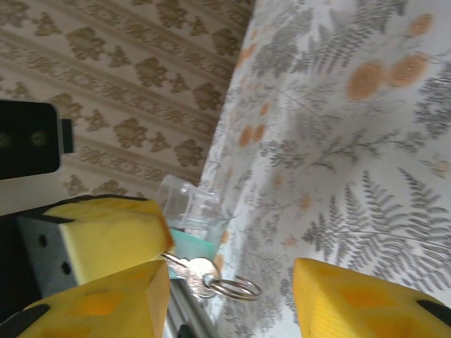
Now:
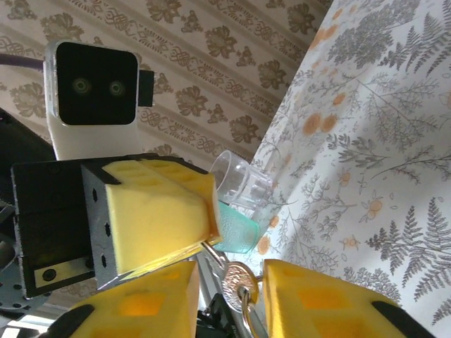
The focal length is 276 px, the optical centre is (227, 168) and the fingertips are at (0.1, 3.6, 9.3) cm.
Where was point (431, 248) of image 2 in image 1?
[352, 230]
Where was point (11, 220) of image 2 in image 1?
out of view
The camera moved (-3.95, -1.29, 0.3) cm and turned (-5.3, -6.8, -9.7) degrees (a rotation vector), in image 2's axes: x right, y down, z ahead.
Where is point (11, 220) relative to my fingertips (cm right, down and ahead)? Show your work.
Match in image 1: out of view, so can't triangulate
Depth ~ 20.1 cm
Right of the camera ~ -16.0 cm
Down from the camera ~ 3.8 cm
Offset = (right, down, depth) - fingertips = (-16.0, 3.8, 20.1) - (0.1, 3.6, 9.3) = (-16.1, 0.2, 10.8) cm
Between the fingers? no
